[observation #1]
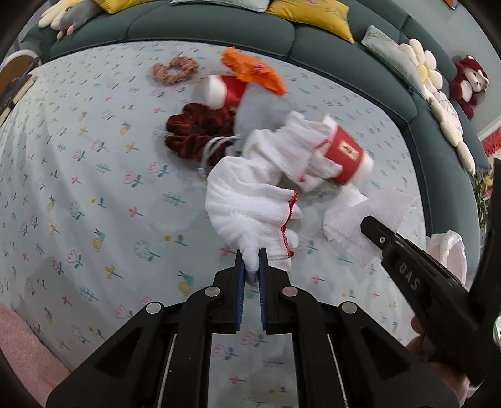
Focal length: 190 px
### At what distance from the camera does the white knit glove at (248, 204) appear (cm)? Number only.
12.9

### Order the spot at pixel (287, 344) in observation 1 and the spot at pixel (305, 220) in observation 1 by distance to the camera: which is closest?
spot at pixel (287, 344) in observation 1

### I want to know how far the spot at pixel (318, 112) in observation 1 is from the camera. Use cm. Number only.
27.0

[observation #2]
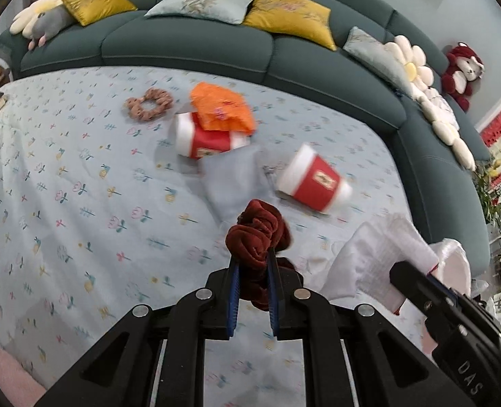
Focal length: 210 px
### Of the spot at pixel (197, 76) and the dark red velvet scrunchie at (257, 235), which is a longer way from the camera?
spot at pixel (197, 76)

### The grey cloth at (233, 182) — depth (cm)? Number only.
25.2

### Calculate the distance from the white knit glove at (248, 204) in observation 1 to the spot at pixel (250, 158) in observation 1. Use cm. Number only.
5.5

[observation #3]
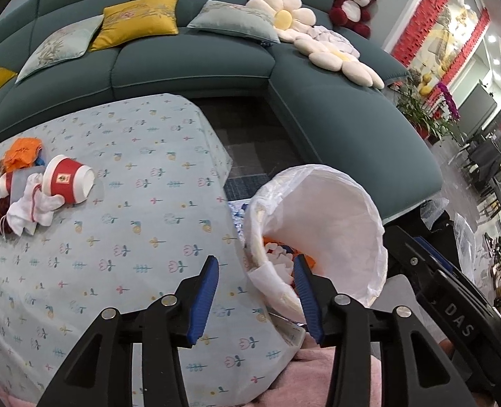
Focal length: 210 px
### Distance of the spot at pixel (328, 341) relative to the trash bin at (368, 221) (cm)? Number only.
34.7

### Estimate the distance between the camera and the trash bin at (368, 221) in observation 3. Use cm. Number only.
35.2

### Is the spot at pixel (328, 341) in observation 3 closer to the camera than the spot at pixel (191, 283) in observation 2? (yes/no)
yes

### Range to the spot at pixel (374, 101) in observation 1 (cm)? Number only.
63.8

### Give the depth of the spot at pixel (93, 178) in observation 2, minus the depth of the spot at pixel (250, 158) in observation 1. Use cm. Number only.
3.9

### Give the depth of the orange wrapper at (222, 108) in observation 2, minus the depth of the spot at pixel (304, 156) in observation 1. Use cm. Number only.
4.7

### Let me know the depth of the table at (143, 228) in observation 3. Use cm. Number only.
25.9

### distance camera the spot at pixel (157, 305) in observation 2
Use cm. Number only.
17.1

